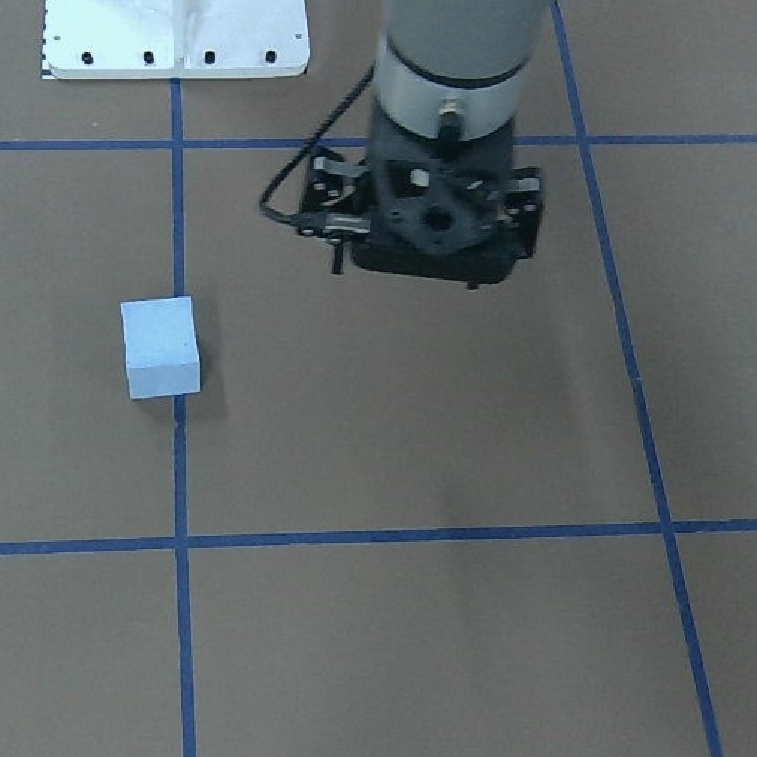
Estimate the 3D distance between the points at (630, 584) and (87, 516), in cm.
44.4
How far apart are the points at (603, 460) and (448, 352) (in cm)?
16.1
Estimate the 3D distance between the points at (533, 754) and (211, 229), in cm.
52.8
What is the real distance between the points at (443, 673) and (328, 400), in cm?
24.6
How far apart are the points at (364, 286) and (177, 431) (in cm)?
21.9
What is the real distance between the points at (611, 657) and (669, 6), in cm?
71.4
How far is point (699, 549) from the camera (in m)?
0.849
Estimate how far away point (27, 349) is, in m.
0.892
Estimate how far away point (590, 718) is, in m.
0.789
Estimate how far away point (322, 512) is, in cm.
84.8
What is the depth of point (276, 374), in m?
0.897
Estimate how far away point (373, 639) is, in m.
0.809
